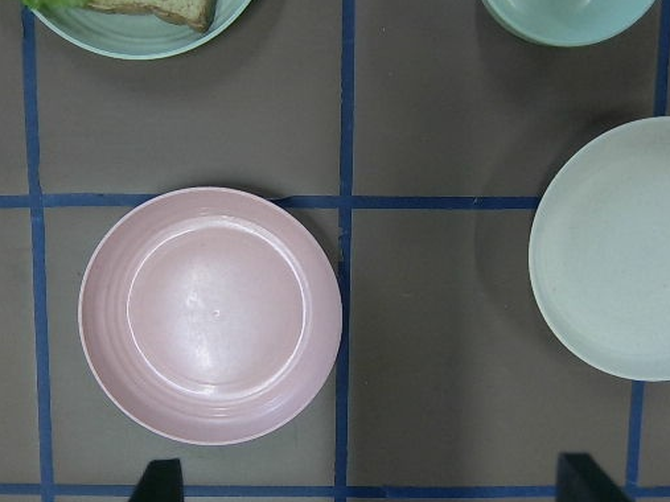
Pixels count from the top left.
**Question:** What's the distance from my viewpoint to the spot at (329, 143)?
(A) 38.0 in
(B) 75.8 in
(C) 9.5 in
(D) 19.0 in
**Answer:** D

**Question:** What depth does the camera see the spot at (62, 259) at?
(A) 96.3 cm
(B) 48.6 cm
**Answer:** B

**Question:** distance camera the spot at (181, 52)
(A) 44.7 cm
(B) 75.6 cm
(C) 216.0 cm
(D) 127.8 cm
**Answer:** A

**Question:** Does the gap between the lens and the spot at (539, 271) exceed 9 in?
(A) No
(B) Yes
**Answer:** B

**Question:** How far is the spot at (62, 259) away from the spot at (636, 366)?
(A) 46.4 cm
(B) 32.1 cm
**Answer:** A

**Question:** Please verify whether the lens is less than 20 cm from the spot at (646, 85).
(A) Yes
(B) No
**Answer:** B

